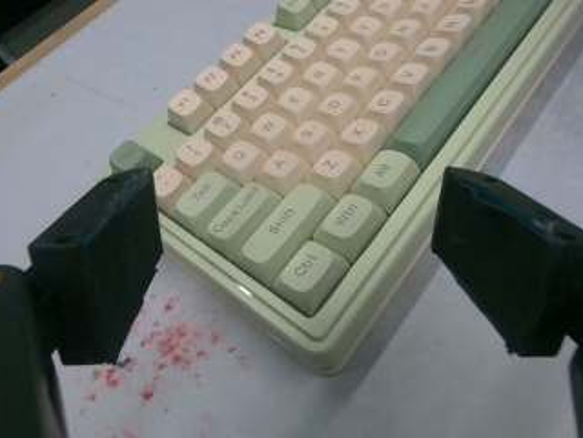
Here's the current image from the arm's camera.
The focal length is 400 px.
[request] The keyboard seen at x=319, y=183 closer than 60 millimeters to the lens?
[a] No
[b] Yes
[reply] a
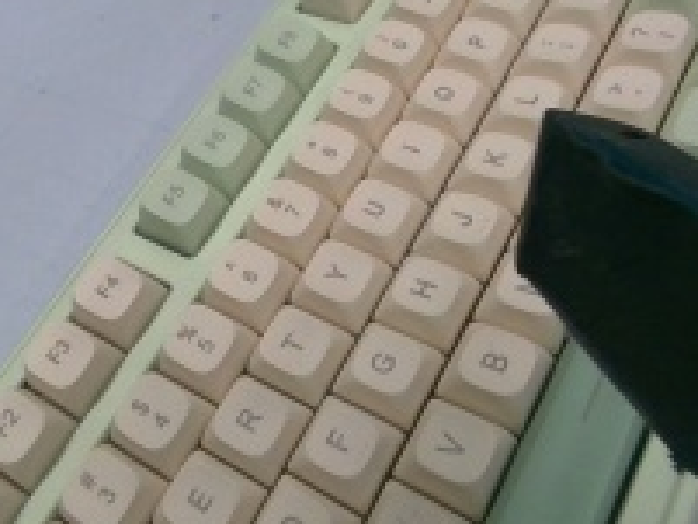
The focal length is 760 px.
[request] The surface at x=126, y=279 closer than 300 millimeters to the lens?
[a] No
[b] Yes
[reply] b
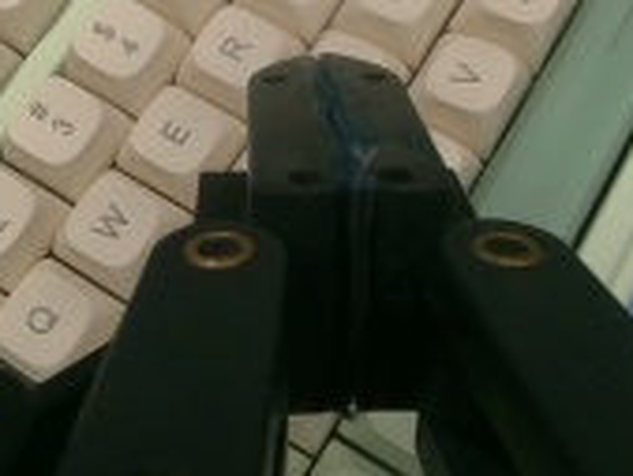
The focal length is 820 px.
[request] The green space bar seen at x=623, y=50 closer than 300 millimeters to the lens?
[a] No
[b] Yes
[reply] b
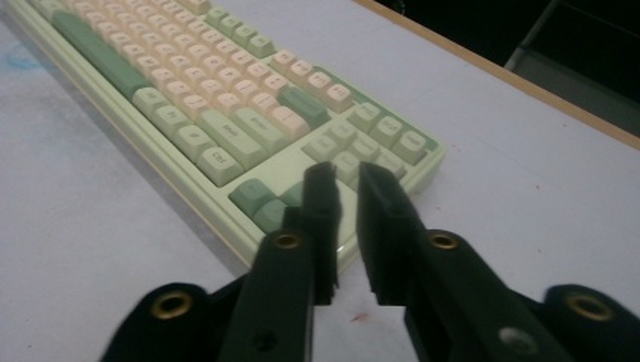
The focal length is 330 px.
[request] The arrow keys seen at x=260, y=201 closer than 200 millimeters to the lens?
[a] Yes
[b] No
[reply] a
